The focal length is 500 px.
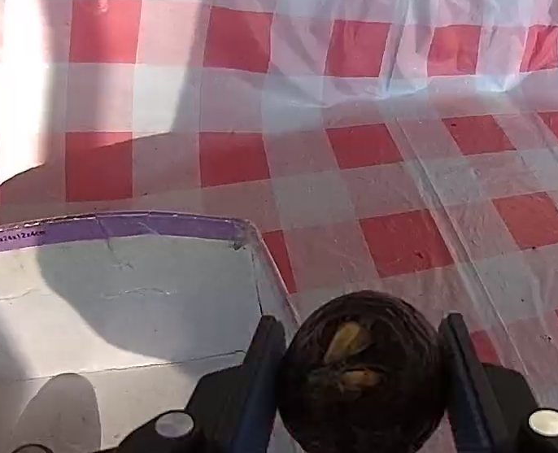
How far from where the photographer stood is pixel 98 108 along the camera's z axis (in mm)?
383

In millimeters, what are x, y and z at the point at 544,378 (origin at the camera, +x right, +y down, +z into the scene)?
(165, 99, 276)

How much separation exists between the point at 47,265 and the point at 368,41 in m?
0.335

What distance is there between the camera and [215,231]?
8.60 inches

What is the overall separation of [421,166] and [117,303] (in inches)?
10.83

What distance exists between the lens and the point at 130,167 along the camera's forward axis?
0.398 metres

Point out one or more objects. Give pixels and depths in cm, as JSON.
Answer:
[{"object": "dark round fruit", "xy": [361, 385], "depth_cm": 9.8}, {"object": "purple box", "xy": [57, 233], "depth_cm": 21.9}]

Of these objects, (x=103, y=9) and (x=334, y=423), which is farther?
(x=103, y=9)

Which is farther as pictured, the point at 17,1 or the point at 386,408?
the point at 17,1

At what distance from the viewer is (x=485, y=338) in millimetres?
300

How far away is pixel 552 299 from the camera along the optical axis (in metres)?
0.316

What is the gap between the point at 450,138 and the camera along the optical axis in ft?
1.429

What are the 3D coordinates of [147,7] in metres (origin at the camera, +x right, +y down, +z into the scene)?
(-0.108, -0.168, 0.359)

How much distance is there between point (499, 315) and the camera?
0.311m

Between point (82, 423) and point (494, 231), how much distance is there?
1.050 ft

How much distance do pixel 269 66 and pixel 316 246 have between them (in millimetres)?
168

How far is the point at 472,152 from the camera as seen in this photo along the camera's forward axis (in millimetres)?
423

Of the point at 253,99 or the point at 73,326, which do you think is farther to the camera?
the point at 253,99
